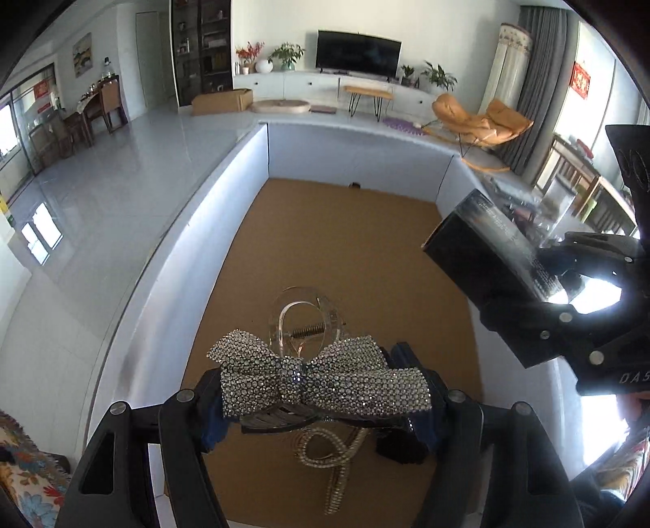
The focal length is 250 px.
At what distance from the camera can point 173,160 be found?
1.511 meters

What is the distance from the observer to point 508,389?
6.11 inches

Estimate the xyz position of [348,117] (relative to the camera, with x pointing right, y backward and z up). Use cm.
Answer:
(29.3, -210.4, 164.8)

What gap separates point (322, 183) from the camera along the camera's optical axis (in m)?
0.367

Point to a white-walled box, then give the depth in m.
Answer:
(239,170), 0.266 m

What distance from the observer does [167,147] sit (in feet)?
5.469

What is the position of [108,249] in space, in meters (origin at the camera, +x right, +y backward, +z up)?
(-1.119, -0.978, 0.171)

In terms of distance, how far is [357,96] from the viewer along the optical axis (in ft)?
6.898

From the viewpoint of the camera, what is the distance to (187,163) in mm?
1483

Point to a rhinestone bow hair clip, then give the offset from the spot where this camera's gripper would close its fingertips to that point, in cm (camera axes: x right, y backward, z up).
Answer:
(321, 379), offset (0.1, 5.6, 0.4)

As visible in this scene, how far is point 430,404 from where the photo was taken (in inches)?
2.61

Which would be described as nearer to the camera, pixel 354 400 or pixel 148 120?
pixel 354 400

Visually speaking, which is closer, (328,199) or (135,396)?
(135,396)

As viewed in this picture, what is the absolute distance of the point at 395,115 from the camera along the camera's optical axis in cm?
224.5

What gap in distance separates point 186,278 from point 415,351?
0.218 meters

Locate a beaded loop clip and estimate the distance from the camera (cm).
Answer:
(328, 459), 15.4 cm

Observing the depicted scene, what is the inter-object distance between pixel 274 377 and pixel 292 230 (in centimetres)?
24.6

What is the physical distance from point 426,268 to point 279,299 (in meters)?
0.175

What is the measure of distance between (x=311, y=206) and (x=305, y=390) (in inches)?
11.47

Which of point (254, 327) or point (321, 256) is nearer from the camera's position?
point (254, 327)
